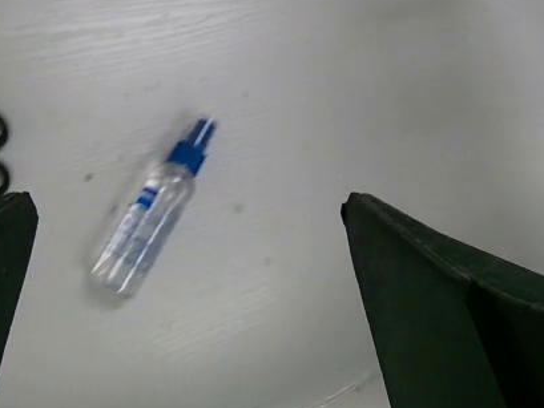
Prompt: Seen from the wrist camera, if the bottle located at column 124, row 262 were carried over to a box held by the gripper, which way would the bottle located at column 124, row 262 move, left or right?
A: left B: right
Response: B: right

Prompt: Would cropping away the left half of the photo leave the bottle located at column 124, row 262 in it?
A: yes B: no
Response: B: no

